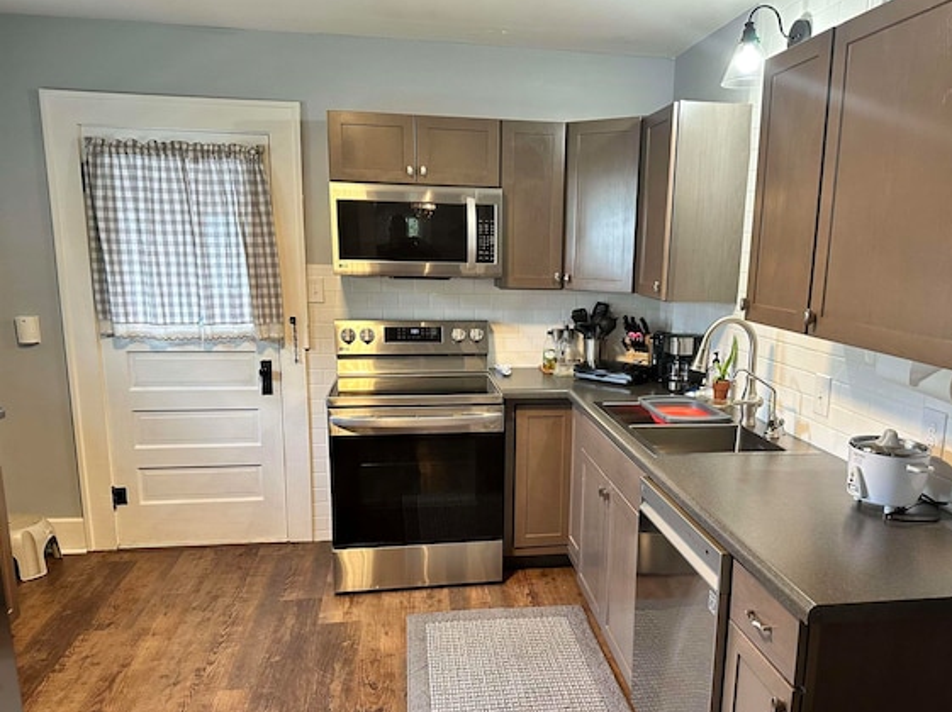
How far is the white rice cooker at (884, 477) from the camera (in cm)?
178.3
